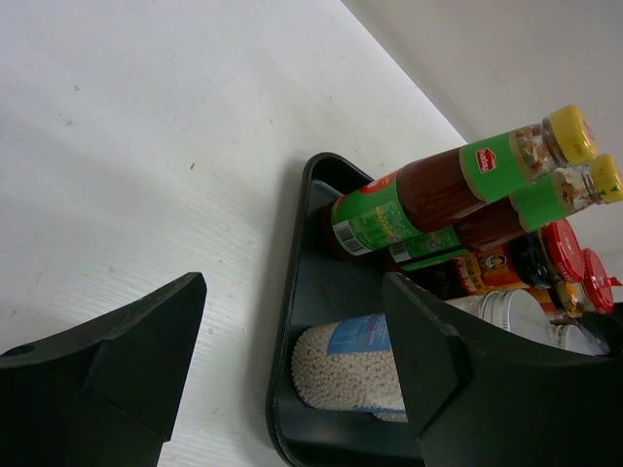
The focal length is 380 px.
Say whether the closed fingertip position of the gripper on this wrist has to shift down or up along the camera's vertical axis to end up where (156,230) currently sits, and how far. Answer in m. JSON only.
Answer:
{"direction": "up", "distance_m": 0.022}

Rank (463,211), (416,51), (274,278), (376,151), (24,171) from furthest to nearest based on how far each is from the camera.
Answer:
(416,51)
(376,151)
(274,278)
(463,211)
(24,171)

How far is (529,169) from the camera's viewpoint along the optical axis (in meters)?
0.217

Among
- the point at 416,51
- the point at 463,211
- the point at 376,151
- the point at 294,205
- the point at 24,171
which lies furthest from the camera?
the point at 416,51

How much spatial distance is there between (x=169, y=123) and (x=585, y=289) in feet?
1.293

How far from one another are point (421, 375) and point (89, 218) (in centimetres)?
18.7

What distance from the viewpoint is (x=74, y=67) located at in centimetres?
22.3

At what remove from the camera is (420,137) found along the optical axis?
19.88 inches

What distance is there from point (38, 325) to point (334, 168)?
0.241 meters

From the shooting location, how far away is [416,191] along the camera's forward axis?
255 mm

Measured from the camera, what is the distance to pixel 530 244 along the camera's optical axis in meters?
0.324

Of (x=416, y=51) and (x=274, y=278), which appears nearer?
(x=274, y=278)

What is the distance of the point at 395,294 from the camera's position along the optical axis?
0.424 ft

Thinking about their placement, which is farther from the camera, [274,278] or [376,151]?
[376,151]

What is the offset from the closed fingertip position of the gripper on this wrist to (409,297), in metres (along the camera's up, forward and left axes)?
(-0.001, -0.036, -0.036)

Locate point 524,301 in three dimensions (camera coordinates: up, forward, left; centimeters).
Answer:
(-3.0, 18.0, -10.5)

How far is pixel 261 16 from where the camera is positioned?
0.356 metres

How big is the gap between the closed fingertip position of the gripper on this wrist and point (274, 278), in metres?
0.129

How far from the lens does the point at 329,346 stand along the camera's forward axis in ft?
0.792

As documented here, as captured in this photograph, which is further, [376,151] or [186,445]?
[376,151]

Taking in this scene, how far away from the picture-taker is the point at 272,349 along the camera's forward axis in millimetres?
257

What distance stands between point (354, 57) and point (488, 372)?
457 millimetres

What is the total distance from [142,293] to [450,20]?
1.695ft

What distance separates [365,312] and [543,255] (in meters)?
0.158

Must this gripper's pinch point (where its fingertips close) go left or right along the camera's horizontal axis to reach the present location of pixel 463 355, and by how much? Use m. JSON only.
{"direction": "right", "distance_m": 0.036}

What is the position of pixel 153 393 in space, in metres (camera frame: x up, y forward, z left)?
(-0.041, 0.100, 0.040)

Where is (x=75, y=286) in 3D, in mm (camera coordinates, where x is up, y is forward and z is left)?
(-24, 191, 116)
